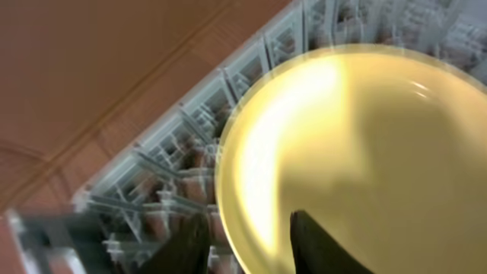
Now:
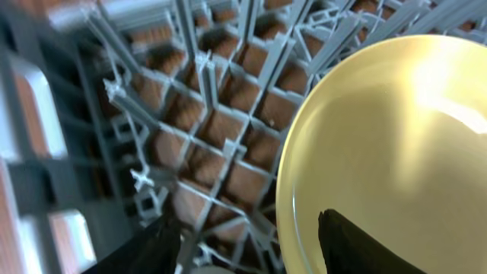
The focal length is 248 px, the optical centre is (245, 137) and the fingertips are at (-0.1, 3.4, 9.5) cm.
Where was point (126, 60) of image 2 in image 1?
[132, 207]
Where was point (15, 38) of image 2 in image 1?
[49, 236]
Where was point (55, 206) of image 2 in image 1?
out of view
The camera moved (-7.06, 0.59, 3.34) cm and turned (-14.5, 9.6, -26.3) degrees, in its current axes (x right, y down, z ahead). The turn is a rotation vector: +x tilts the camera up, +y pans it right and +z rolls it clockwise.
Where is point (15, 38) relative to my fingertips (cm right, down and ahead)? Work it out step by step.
Match in image 1: (49, 236)
Lens distortion: small
With the camera's turn undone = (49, 236) rotated by (14.5, -9.6, 26.3) degrees = (-37, 62)
Disparity in x = -37 − 15 = -52 px
Pixels from centre = -37 − 245 = -282 px
Depth = (focal length × move right − pixels from centre × move ahead) ÷ disparity = (248 × (-7.06) − (-282) × 3.34) ÷ (-52) = (-1750.88 − (-941.88)) ÷ (-52) = -809 ÷ (-52) = 15.6 cm
Right of the camera ≈ -14.6 cm
Down from the camera ≈ -6.3 cm
Offset = (right, down, depth) − fingertips = (-14.6, -6.3, 15.6) − (-0.1, 3.4, 9.5) = (-14.5, -9.7, 6.1) cm
Between the fingers? no
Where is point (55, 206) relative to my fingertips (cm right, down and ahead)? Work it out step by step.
Match in image 1: out of view, so can't triangulate
Depth by eye ≈ 13.5 cm
Right of the camera ≈ -10.5 cm
Down from the camera ≈ 3.8 cm
Offset = (right, down, depth) − fingertips = (-10.5, 3.8, 13.5) − (-0.1, 3.4, 9.5) = (-10.4, 0.4, 4.0) cm
Between the fingers? no
